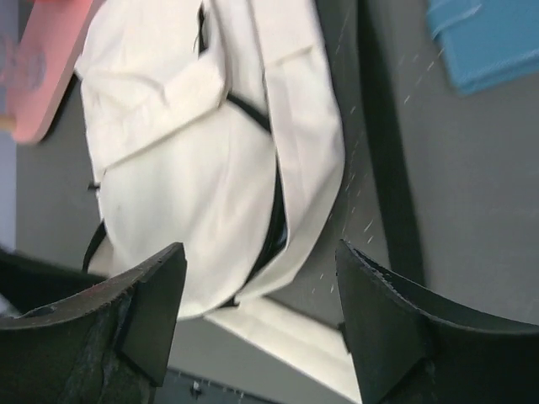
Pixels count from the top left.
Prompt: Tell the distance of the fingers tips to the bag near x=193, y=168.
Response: ~5.9 inches

